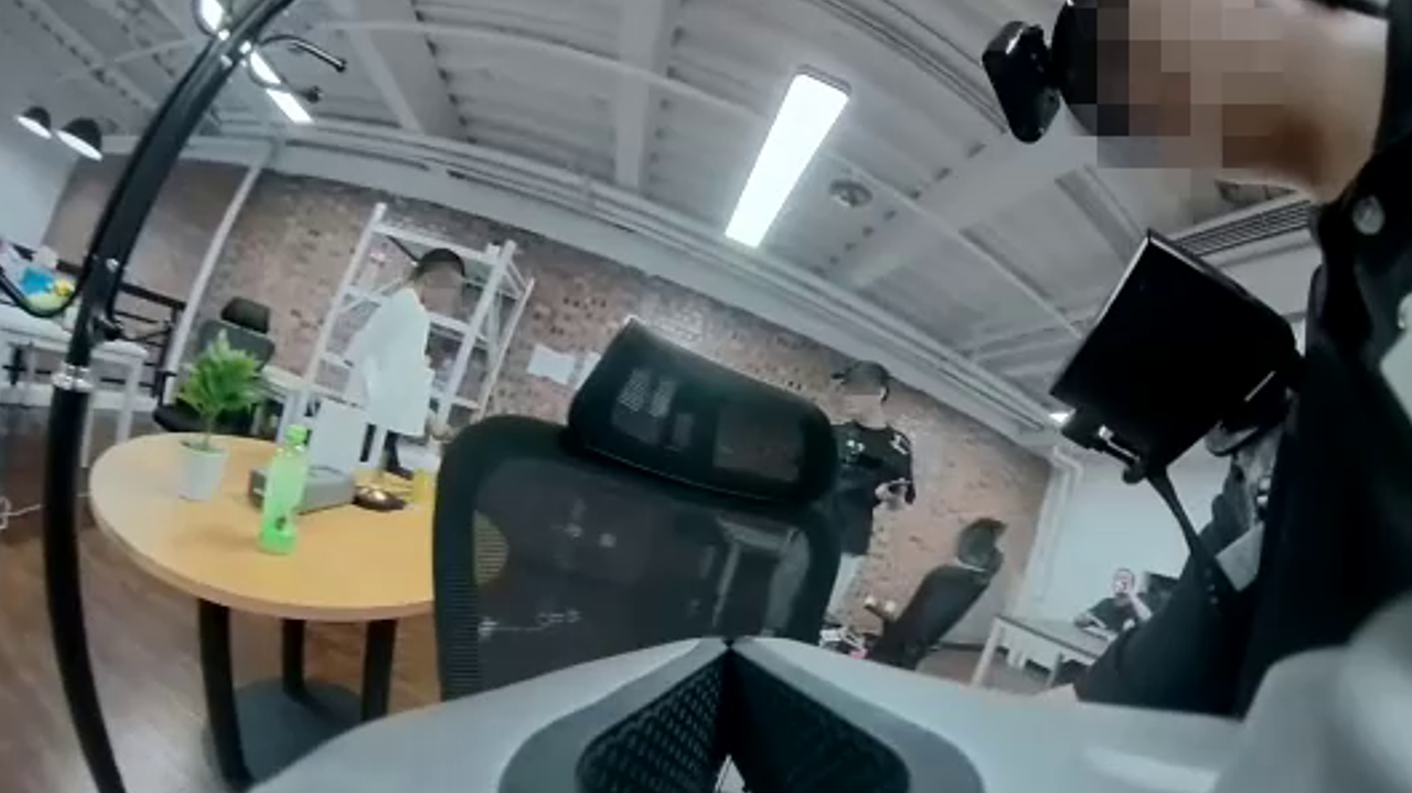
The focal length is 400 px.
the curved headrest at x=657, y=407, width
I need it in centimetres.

14.5 centimetres

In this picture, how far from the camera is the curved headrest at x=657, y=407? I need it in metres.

Looks like 0.409 metres.

